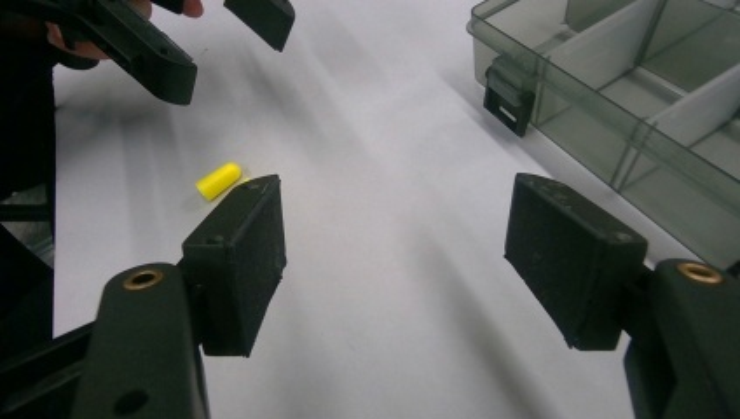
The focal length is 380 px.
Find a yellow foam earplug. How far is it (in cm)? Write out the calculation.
Location: (219, 178)
Opposite edges: (200, 193), (237, 166)
Size in the image = sqrt((237 - 200)^2 + (193 - 166)^2) = 46 px
Physical size ≈ 2.4 cm
Depth = focal length * physical size / size in the image = 380 * 2.4 / 46 = 19.8 cm
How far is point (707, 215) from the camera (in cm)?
11.9
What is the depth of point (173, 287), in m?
0.066
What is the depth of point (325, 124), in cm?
22.3
